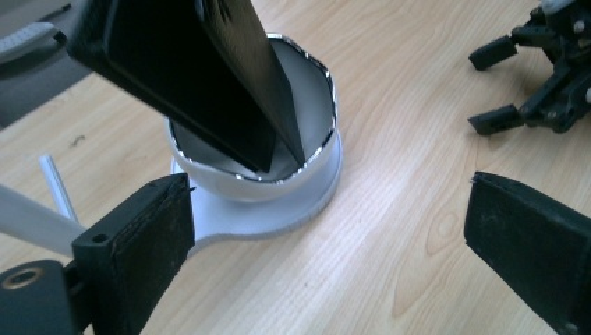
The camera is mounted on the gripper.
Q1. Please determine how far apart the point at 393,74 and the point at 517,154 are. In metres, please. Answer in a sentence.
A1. Between the point at 393,74 and the point at 517,154, the distance is 0.152 m.

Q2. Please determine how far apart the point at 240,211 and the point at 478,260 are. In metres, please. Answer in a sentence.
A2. Between the point at 240,211 and the point at 478,260, the distance is 0.197 m.

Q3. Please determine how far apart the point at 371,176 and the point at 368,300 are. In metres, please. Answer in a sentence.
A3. Between the point at 371,176 and the point at 368,300, the distance is 0.109 m.

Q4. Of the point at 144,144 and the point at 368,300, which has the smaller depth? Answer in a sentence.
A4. Of the point at 144,144 and the point at 368,300, nearest the camera position is the point at 368,300.

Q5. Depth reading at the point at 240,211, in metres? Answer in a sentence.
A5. The point at 240,211 lies at roughly 0.265 m from the camera.

